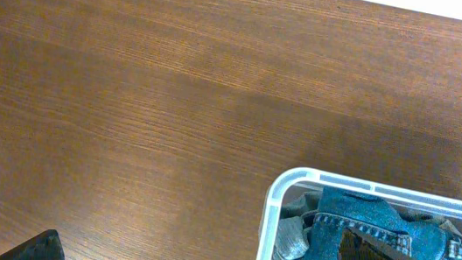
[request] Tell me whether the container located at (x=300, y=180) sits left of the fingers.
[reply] no
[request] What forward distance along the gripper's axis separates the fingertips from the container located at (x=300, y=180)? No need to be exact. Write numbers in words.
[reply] twelve centimetres
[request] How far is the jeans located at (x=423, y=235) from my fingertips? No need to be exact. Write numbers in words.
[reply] twenty-three centimetres
